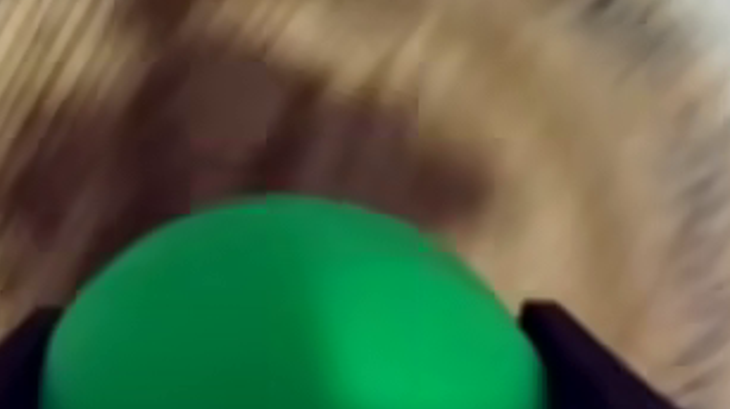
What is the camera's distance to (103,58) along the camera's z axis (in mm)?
270

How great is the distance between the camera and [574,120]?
0.895ft

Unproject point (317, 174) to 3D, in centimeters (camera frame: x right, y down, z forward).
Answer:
(-1.4, -0.9, 27.8)

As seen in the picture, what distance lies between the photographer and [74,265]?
28.1 centimetres

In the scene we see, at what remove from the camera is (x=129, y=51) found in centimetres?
27.0

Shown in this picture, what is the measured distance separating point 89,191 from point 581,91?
153 mm

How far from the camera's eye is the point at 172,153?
27.6cm

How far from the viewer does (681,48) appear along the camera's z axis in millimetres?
265

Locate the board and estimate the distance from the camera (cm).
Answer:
(219, 134), 27.6 cm

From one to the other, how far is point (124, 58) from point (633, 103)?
154 millimetres

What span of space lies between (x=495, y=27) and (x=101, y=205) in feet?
0.432

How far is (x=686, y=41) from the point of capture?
10.41 inches

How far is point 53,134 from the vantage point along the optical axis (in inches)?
10.75

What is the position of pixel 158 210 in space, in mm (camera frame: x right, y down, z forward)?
(-63, 2, 279)

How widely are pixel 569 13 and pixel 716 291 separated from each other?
99mm

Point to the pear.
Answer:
(296, 391)
